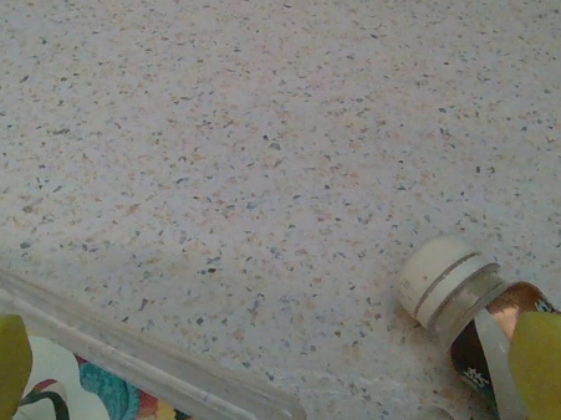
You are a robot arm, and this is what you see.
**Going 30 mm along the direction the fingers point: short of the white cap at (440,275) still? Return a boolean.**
True

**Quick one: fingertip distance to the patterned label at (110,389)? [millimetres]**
The fingertips are 38 mm from the patterned label at (110,389).

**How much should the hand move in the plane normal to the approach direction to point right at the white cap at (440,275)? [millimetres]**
In the gripper frame, pointing the fingers straight at the white cap at (440,275) calls for a shift of 56 mm right and 31 mm down.

